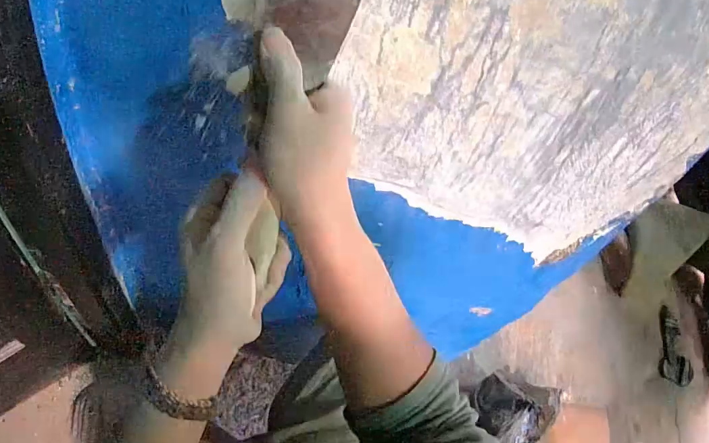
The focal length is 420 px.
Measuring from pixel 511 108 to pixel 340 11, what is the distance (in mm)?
151

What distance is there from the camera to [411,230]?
0.433m

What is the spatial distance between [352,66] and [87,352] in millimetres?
691

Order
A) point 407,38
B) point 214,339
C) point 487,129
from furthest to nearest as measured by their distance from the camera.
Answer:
point 487,129
point 407,38
point 214,339

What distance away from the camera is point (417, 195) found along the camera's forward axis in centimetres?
39.4

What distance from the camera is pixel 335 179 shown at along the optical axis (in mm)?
243

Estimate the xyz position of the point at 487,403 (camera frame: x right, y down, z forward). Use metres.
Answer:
(0.281, 0.362, 0.764)

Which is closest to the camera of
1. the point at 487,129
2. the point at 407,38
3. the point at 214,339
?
the point at 214,339

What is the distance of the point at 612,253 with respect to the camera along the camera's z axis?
118.8 cm

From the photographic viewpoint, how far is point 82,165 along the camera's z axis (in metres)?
0.369

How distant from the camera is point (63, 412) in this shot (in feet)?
1.961

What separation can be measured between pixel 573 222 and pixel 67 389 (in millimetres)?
866

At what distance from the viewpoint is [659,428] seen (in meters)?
0.991

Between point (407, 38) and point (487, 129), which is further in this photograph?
point (487, 129)

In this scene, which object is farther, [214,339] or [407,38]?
[407,38]

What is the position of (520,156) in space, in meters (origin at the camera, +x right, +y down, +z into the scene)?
(0.145, -0.058, 0.341)

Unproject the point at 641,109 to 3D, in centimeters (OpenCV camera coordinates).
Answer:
(24.0, -9.7, 27.7)

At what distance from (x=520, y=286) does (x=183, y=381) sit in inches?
16.77

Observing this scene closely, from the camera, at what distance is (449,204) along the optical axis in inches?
15.71

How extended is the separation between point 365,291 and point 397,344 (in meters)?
0.049

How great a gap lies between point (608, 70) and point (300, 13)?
226 millimetres

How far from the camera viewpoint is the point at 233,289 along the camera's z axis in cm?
24.3
